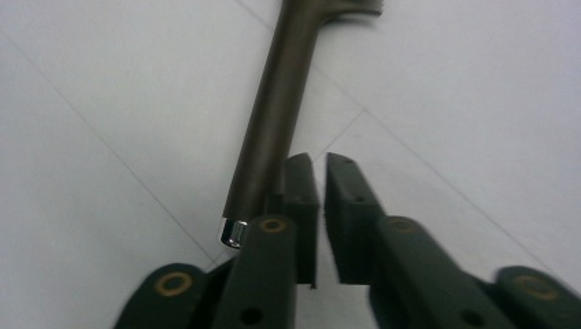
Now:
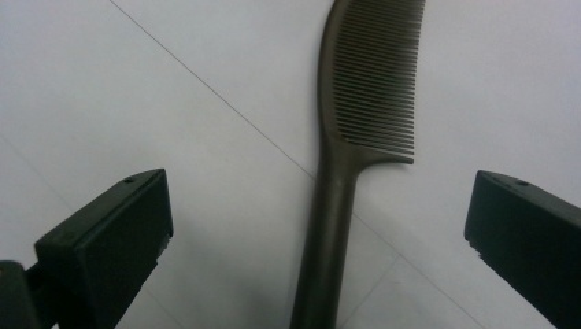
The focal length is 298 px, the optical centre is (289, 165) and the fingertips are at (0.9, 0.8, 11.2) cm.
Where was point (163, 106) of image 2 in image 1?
out of view
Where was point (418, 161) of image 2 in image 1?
[387, 18]
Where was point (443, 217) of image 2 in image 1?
[412, 74]
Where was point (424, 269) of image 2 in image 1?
[389, 124]
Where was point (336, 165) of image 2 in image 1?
[297, 15]
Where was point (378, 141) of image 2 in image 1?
out of view
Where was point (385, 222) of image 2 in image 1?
[349, 77]
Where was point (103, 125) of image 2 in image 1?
out of view
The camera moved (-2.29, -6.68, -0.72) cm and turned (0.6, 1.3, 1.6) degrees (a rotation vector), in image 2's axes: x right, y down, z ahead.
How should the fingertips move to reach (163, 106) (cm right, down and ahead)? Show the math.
Same point in image 1: out of view, so can't triangulate
Estimated depth ~ 15.6 cm
Right of the camera = (x - centre x) * depth / focal length = (163 - 289) * 15.6 / 298 = -6.6 cm
Down from the camera = (y - centre y) * depth / focal length = (106 - 165) * 15.6 / 298 = -3.1 cm
From the fingertips = (right, down, depth) - fingertips = (-6.6, -3.1, 15.6) - (0.9, 0.8, 11.2) = (-7.5, -3.9, 4.4) cm
Between the fingers? no
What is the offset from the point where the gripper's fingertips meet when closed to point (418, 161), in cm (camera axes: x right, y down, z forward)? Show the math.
Same point in image 1: (387, 18)
Lens distortion: small
Without the rotation = (387, 18) rotated by (-0.6, -1.3, -1.6) degrees = (375, 20)
Shift in y = 20 - 161 = -141 px
Pixels from centre = 20 - 165 = -145 px
Depth = (focal length * move down - pixels from centre * move ahead) / shift = (298 * (-6.68) - (-145) * (-0.72)) / (-141) = (-1990.64 - 104.4) / (-141) = -2095.04 / (-141) = 14.9 cm
Right of the camera = (x - centre x) * depth / focal length = (418 - 289) * 14.9 / 298 = 6.5 cm
Down from the camera = (y - centre y) * depth / focal length = (161 - 165) * 14.9 / 298 = -0.2 cm
From the fingertips = (right, down, depth) - fingertips = (6.5, -0.2, 14.9) - (0.9, 0.8, 11.2) = (5.6, -1.0, 3.7) cm
Between the fingers? no
